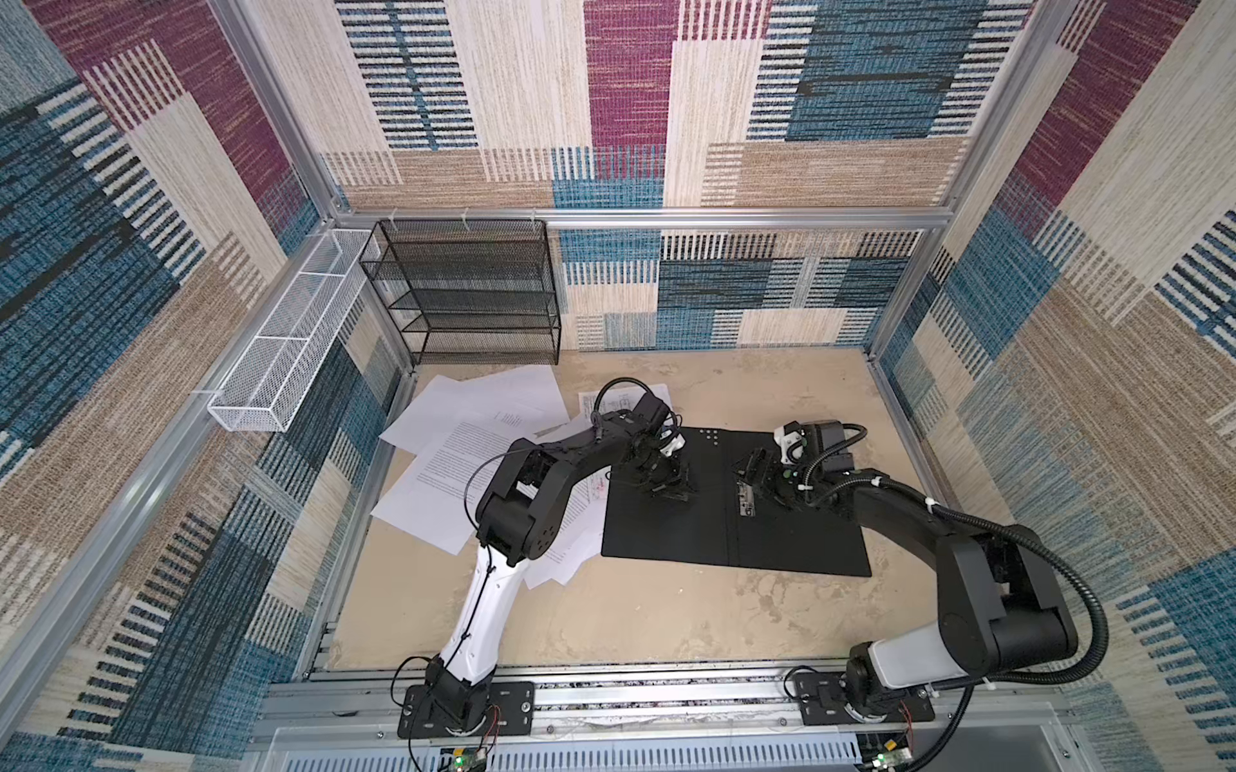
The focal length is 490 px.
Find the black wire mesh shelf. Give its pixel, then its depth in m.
(459, 291), 1.127 m
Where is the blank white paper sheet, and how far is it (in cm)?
(443, 399), 115.9 cm
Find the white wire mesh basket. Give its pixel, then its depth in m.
(260, 390), 0.713 m
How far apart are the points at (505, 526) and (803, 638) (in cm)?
55.1
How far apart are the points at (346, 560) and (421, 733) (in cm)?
38.3
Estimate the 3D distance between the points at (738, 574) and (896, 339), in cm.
71.8
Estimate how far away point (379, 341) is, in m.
1.15
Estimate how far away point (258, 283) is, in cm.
77.3
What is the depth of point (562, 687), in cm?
78.0
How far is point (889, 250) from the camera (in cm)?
105.9
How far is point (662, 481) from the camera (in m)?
0.90
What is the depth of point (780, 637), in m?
0.81
